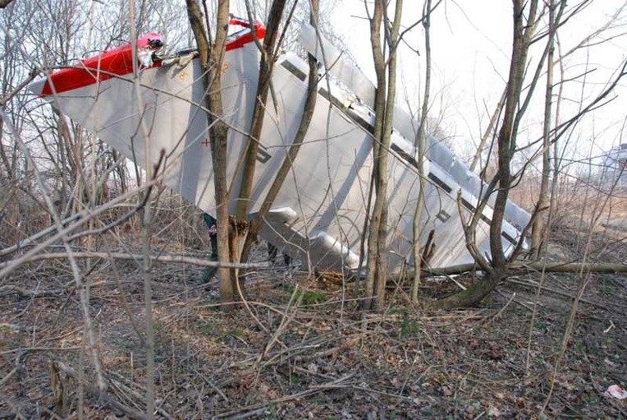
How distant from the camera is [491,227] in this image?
391 cm

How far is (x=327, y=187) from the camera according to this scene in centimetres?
434

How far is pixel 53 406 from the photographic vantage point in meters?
2.64

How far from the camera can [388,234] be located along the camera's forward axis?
177 inches

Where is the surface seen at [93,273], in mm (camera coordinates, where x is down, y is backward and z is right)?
(489, -3520, -1697)

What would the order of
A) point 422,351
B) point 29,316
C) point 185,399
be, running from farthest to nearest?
point 29,316
point 422,351
point 185,399

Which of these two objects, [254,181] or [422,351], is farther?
[254,181]

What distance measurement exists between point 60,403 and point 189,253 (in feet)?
14.8

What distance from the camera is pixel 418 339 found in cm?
362

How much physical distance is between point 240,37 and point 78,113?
150cm

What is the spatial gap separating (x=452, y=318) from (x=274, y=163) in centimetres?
211

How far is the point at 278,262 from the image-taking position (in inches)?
228

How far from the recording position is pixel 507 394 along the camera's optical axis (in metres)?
3.05

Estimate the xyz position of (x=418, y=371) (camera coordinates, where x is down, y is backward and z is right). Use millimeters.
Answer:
(1159, -3281, 754)

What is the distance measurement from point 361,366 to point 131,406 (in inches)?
61.0

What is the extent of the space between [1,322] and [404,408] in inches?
138

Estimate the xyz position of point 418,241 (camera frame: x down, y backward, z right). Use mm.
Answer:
(289, -4223, 978)

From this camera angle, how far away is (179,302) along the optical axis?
4145 millimetres

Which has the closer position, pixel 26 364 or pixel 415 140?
pixel 26 364

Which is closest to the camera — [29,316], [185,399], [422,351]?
[185,399]

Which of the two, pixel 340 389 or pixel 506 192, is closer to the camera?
pixel 340 389

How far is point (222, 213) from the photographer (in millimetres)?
3844

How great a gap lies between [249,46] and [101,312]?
2.68 meters
